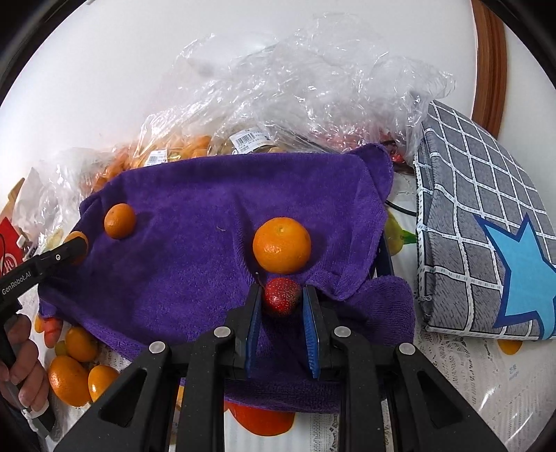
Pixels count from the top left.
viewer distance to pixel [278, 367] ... 0.100 meters
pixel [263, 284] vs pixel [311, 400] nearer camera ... pixel [311, 400]
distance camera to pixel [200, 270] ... 0.157 meters
